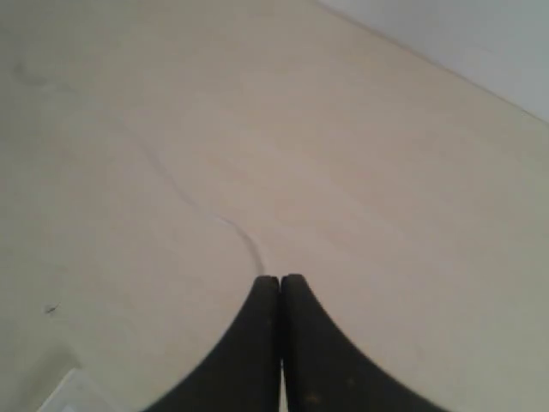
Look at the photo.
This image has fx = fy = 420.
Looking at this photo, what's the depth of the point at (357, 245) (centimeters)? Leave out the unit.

35.1

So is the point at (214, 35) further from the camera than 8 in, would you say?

yep

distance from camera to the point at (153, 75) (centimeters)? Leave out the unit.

40.2

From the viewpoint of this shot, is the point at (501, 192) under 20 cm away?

nope

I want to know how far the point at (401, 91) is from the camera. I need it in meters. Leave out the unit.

0.399

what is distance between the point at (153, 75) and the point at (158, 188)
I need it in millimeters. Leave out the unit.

114

